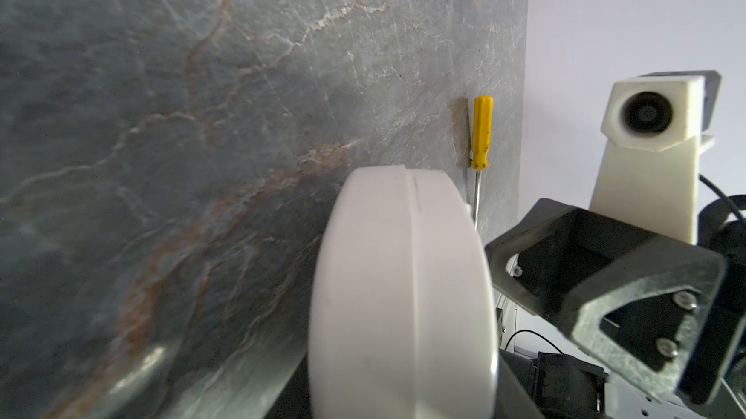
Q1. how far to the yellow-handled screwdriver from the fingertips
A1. I estimate 22.3 cm.

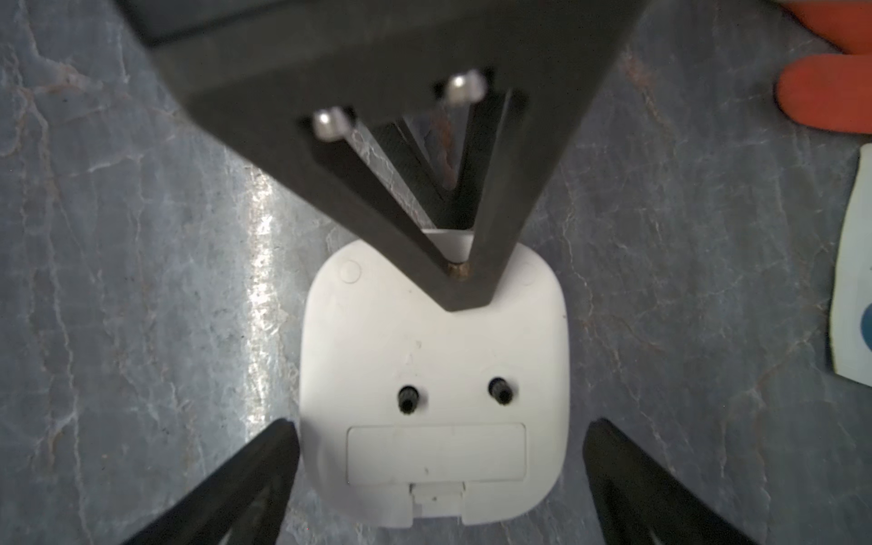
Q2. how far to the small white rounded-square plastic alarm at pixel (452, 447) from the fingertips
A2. I estimate 0.5 cm.

